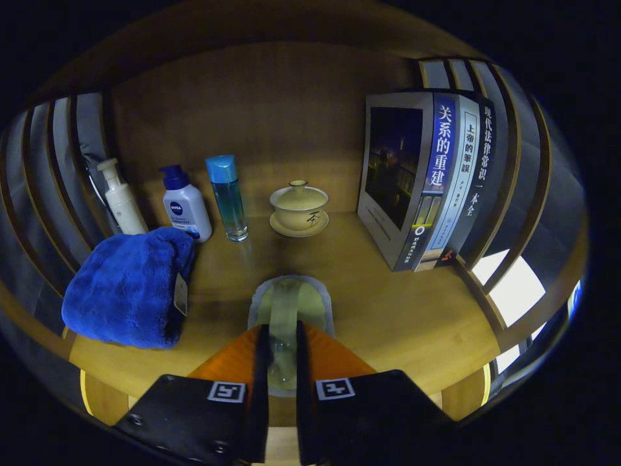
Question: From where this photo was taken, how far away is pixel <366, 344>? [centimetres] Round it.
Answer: 18 centimetres from the camera.

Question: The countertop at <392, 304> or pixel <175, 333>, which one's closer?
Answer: The nearer one is pixel <175, 333>.

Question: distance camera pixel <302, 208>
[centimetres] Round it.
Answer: The depth is 29 centimetres.

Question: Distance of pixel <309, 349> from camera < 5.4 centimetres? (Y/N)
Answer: N

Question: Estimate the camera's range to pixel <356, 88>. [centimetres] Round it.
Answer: About 26 centimetres from the camera.

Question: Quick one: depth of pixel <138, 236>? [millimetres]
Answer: 227 millimetres or so.

